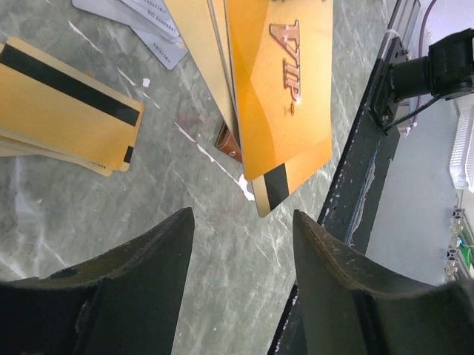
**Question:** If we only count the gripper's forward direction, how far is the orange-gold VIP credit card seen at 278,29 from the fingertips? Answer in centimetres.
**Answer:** 2.2

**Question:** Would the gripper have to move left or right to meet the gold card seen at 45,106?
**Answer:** left

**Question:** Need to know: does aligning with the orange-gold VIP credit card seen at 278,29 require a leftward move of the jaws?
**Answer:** No

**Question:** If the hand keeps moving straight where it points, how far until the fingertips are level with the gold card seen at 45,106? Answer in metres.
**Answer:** 0.076

